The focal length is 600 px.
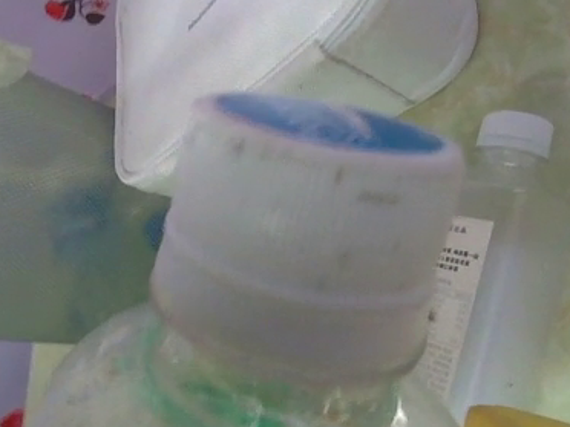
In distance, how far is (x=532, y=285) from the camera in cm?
26.1

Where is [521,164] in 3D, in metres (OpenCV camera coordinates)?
(0.103, -0.022, 0.275)

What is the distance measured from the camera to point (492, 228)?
25.3cm

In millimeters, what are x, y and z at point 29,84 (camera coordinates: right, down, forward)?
(-192, -97, 430)

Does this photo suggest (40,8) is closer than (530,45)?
No

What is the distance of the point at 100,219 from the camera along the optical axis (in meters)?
0.436

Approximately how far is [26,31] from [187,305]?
2.173 ft

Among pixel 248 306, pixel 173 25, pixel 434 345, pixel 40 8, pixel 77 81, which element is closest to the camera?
pixel 248 306

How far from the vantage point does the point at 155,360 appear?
8.6 centimetres

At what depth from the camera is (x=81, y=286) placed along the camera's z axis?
44.3 centimetres

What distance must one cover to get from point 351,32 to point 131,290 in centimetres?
27.7

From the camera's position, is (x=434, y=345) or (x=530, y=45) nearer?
(x=434, y=345)

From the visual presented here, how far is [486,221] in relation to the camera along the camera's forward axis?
256mm

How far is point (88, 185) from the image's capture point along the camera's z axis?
0.431 meters

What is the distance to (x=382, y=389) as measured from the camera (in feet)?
0.285

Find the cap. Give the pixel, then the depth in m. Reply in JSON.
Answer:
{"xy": [307, 210], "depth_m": 0.076}
